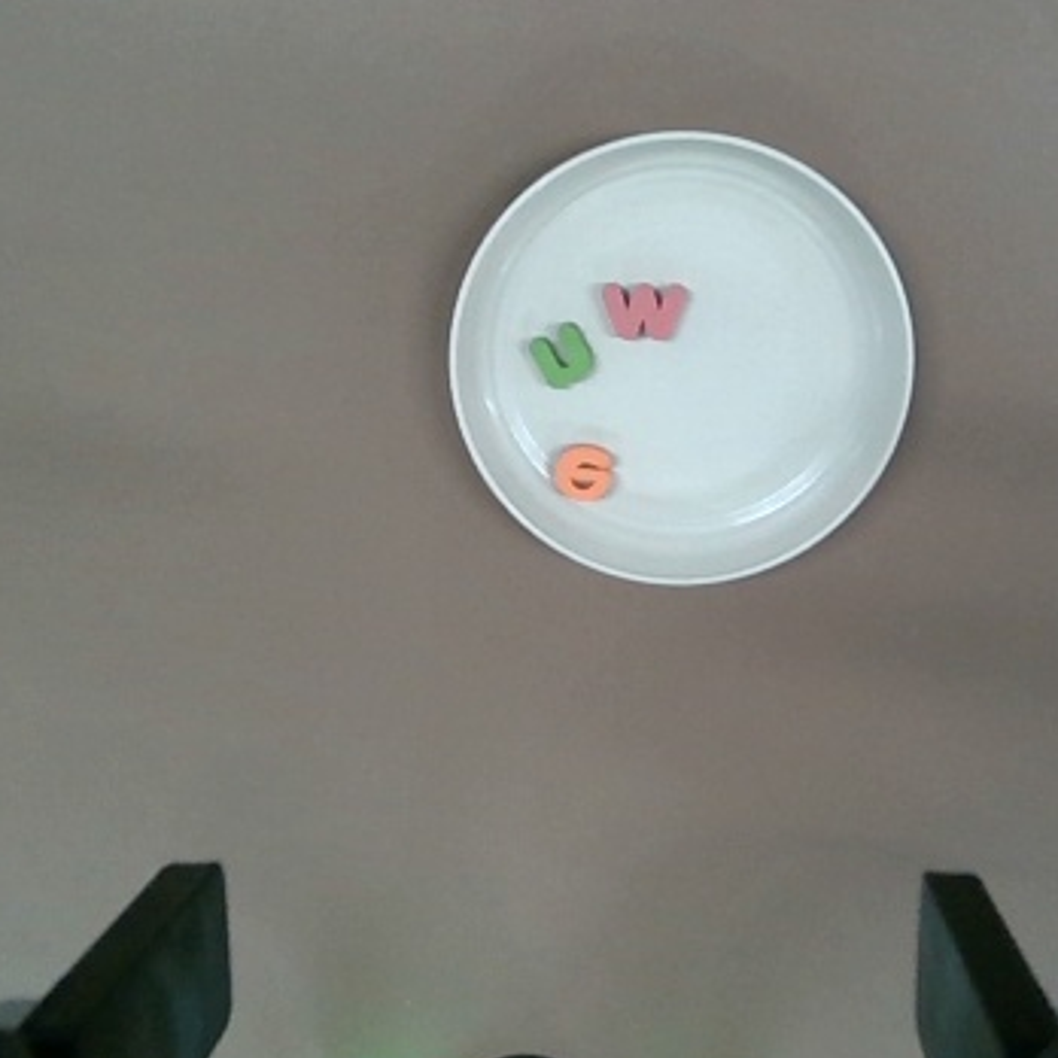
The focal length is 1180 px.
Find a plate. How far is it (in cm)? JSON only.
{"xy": [685, 351], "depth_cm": 52.2}
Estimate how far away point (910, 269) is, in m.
0.512
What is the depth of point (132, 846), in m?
0.613
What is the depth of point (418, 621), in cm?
56.9
